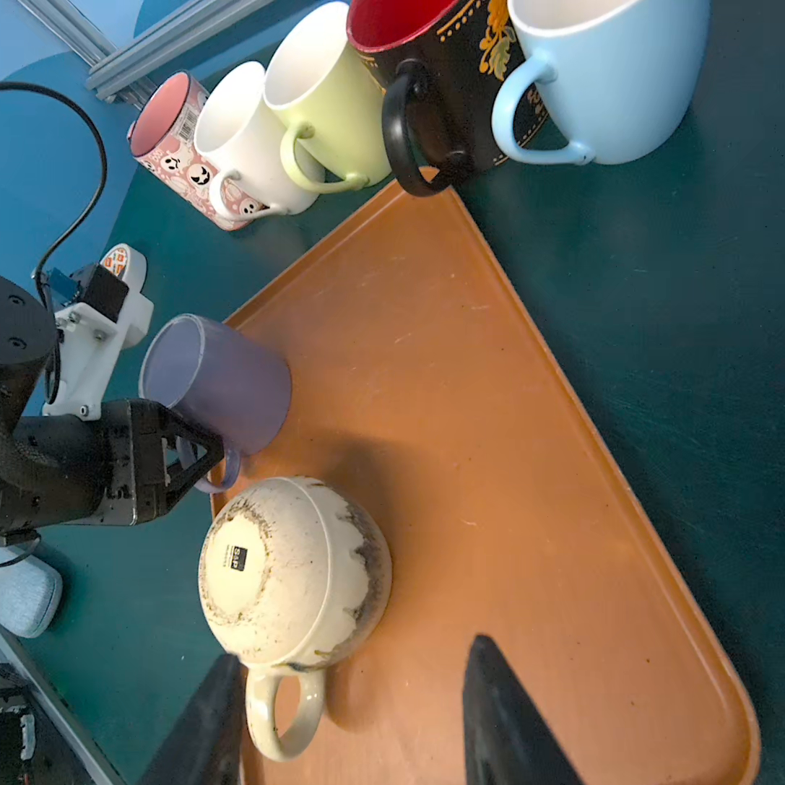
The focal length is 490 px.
Distance check: which is farther from the gripper's fingertips, the pink panda mug @ (162, 131) or the cream mug @ (292, 557)?
=> The pink panda mug.
Taking the orange tray @ (437, 419) as the fixed target, in which direction, right or left, must the cream mug @ (292, 557) travel within the frame?
=> Right.
For moving the orange tray @ (437, 419) to the pink panda mug @ (162, 131), state the direction in the image: up or down.
=> Up.
